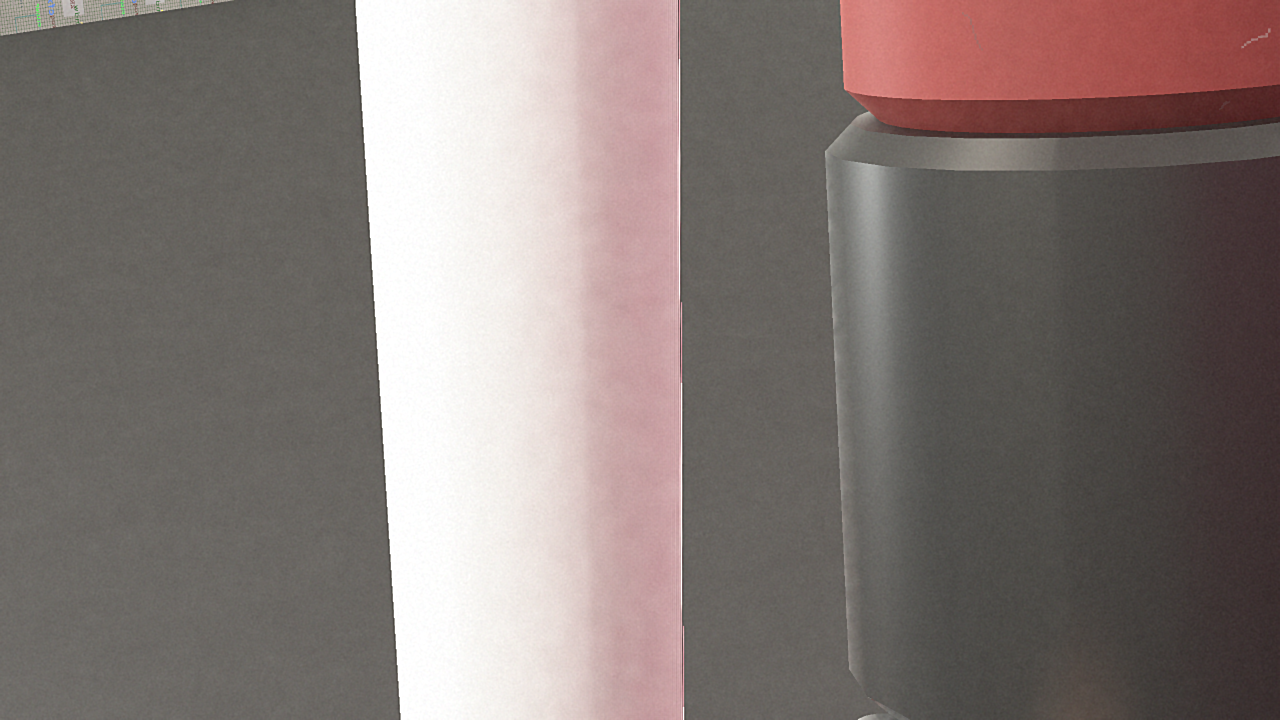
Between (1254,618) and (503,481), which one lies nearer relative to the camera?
(1254,618)

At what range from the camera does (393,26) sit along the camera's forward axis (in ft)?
1.421

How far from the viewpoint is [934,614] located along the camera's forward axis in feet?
0.643

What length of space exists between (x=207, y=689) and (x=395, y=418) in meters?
0.691

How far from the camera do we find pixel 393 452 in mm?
479

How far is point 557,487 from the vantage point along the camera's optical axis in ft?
1.514

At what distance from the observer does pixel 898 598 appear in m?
0.199

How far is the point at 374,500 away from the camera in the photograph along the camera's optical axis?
142.6cm

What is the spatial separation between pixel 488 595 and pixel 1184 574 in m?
0.297

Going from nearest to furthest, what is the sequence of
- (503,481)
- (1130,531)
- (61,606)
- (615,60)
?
1. (1130,531)
2. (615,60)
3. (503,481)
4. (61,606)

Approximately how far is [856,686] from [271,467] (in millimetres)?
557

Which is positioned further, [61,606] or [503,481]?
[61,606]

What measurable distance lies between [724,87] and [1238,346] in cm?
323.4

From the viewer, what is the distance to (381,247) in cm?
46.0

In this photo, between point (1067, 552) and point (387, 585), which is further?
point (387, 585)

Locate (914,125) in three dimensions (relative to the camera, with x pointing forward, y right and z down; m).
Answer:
(0.196, 0.023, -0.020)

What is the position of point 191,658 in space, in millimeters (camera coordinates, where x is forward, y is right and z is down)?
(1171, -227, 151)

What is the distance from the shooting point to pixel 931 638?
19.7 cm

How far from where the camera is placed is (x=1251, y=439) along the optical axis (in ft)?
0.608

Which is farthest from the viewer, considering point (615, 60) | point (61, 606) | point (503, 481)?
point (61, 606)

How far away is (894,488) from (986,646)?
0.015m

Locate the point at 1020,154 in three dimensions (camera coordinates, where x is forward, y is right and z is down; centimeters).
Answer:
(18.4, 3.0, -1.6)

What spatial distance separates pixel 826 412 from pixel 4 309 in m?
0.873
